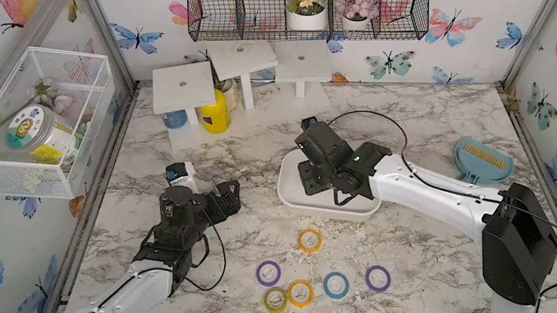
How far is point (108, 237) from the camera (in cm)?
92.5
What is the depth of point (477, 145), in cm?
109.1
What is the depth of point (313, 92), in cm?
120.1
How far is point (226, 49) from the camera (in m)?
0.987
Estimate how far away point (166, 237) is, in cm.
68.2
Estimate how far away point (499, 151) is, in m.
1.083
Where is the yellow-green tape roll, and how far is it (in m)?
(275, 311), 0.817 m
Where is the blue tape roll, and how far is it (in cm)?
(336, 285), 85.7 cm
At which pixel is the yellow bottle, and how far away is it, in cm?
(215, 119), 104.4 cm
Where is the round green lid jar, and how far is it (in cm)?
(32, 126), 64.3 cm
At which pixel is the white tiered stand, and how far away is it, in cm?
(190, 87), 101.5 cm
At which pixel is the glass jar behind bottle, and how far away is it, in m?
(233, 86), 1.111 m
